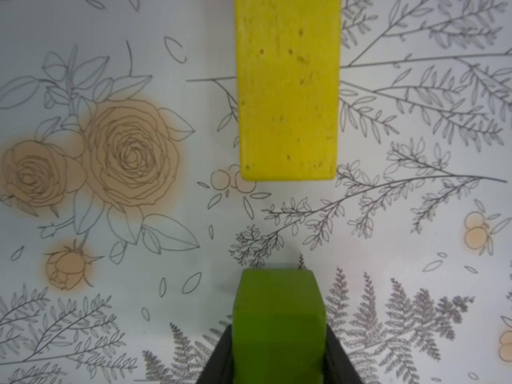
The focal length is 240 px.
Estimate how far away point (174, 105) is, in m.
0.096
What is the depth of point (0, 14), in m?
0.091
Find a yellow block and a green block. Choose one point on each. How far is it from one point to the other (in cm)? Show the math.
Yellow block: at (287, 22), depth ≈ 6.5 cm
Green block: at (278, 309), depth ≈ 7.5 cm
Gap across the image ≈ 7.8 cm
Depth gap = 7.5 - 6.5 = 1.0 cm
Straight-line distance = √(gap across the image² + depth gap²) = √(7.8² + 1.0²) = 7.9 cm
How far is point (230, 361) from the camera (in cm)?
7.6
